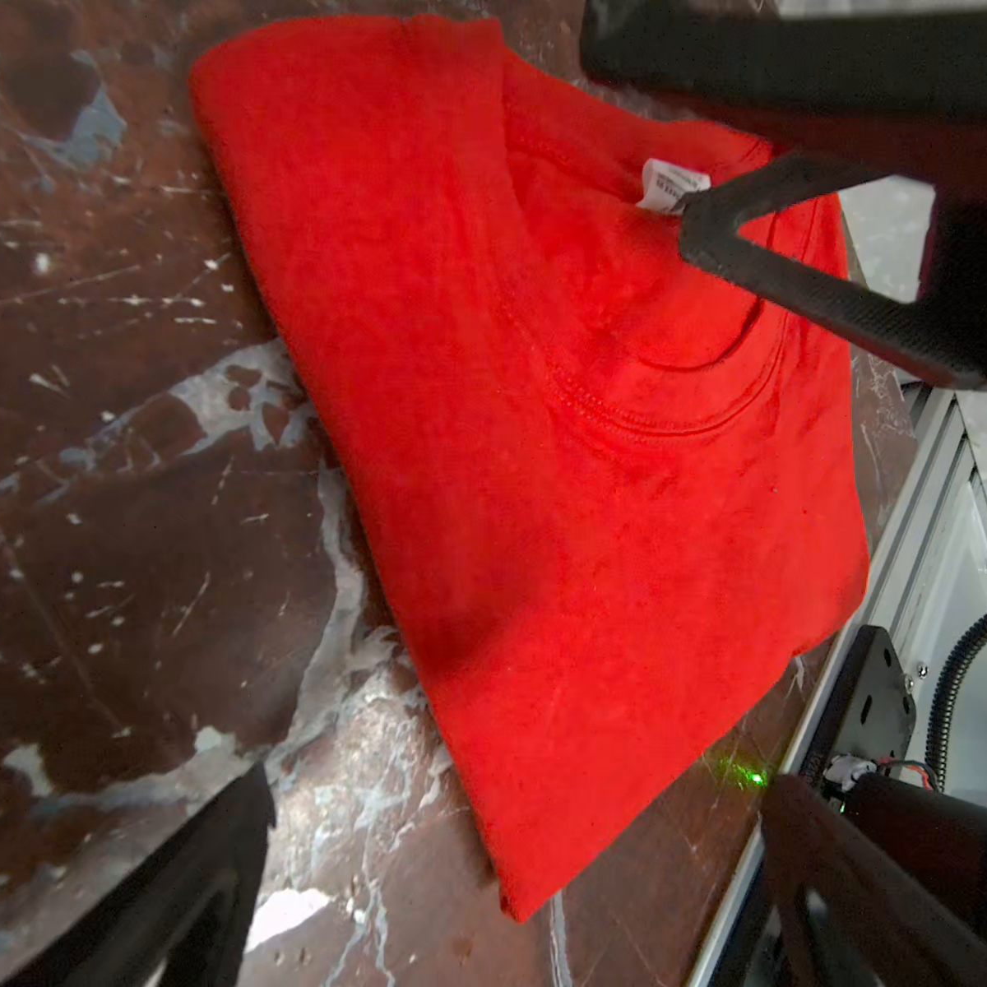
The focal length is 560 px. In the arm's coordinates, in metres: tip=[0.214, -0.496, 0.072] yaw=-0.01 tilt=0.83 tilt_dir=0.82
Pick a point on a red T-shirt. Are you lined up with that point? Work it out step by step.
Red T-shirt: pixel (586, 419)
Going straight down, the gripper lands at: (368, 727)
Error right in the picture ≈ 0.064 m
Error up in the picture ≈ 0.081 m
Picture right, in the arm's axes = (cos(yaw), sin(yaw)) = (cos(-0.01), sin(-0.01)) = (1.000, -0.010)
Picture up, in the arm's axes = (-sin(yaw), cos(yaw)) = (0.010, 1.000)
Move = error right × picture right + error up × picture up = 0.064 × (1.000, -0.010) + 0.081 × (0.010, 1.000) = (0.065, 0.080) m
Goal = tip + move = (0.214, -0.496) + (0.065, 0.080) = (0.279, -0.416) m
Distance to move = √(0.065² + 0.080²) = 0.103 m
Lined up (within 0.02 m)? 0.103 ≥ 0.02, so no
